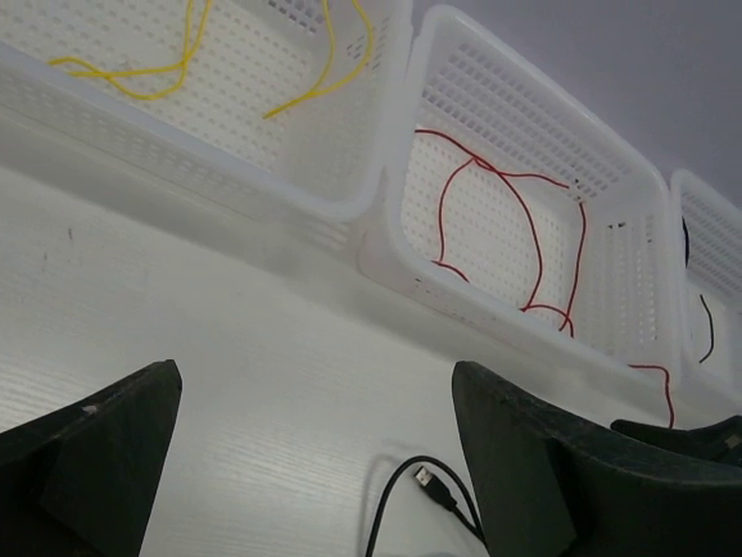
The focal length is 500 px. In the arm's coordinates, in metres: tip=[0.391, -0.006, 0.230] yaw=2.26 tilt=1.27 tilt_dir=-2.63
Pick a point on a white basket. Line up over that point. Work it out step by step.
White basket: pixel (312, 161)
Where the gripper would land: (166, 436)
Offset right in the picture ≈ 0.083 m
Offset up in the picture ≈ 0.212 m
Picture right, in the arm's axes = (cos(yaw), sin(yaw)) = (cos(2.26), sin(2.26)) = (-0.636, 0.772)
Picture up, in the arm's axes = (-sin(yaw), cos(yaw)) = (-0.772, -0.636)
Move = offset right × picture right + offset up × picture up = 0.083 × (-0.636, 0.772) + 0.212 × (-0.772, -0.636) = (-0.216, -0.071) m
Goal = tip + move = (0.391, -0.006) + (-0.216, -0.071) = (0.175, -0.077) m
Length of the move = √((-0.216)² + (-0.071)²) = 0.227 m
Lined up before moving (within 0.02 m)? 0.227 ≥ 0.02, so no
